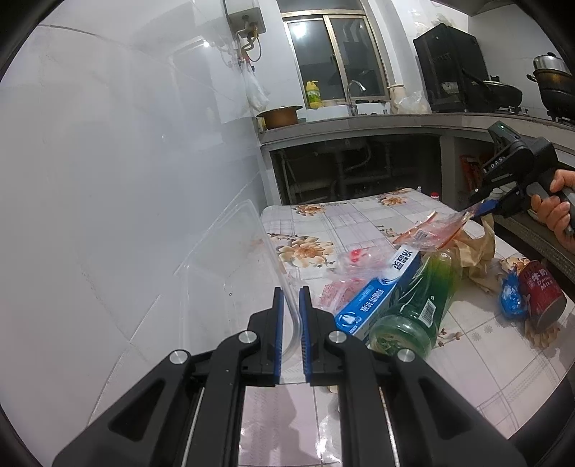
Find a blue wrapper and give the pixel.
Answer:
(510, 294)

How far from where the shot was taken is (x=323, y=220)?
1.976ft

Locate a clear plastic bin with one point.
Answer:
(230, 259)

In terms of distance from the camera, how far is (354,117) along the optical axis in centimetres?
96.8

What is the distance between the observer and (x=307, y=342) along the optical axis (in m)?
0.079

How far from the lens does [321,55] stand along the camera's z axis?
1295 mm

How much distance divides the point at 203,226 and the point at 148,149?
0.156 m

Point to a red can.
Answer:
[542,291]

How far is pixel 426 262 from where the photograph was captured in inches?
9.60

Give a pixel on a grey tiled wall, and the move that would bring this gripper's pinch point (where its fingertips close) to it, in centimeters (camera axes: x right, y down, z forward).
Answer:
[107,179], offset (-16.4, -9.2, 1.5)

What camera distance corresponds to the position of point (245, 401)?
18.6 centimetres

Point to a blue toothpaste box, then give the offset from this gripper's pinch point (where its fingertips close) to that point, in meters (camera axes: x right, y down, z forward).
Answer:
(377, 291), offset (0.110, 0.025, 0.117)

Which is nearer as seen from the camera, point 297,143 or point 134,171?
point 134,171

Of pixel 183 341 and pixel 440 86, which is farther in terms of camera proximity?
pixel 440 86

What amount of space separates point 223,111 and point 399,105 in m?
1.205

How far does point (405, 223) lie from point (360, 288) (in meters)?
0.298

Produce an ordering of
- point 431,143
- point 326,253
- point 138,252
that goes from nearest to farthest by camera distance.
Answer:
point 138,252
point 326,253
point 431,143

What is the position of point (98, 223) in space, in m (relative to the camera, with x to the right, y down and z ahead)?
(-0.156, -0.015, 0.132)

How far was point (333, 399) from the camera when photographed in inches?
6.99

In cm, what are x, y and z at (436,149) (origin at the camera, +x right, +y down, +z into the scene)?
(99.5, -61.8, 113.0)

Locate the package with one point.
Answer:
(438, 230)

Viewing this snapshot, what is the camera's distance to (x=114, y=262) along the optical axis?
14.6cm

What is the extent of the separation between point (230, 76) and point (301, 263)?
74.0 cm
